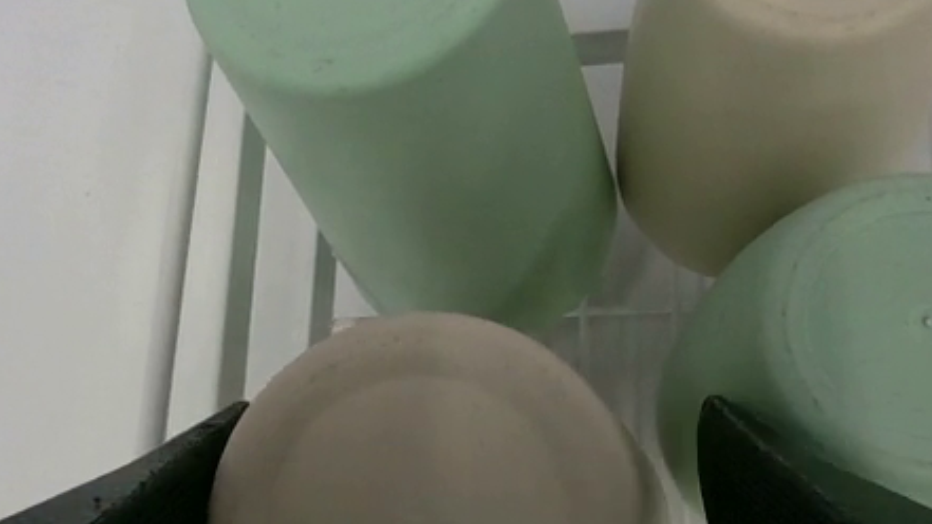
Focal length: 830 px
Prompt: If the camera were level and pointing due north, would the mint green cup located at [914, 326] be toward the west or east?
Response: east

Prompt: After flipping this image so left swaps with right, is the mint green cup on the right or left?
Response: left

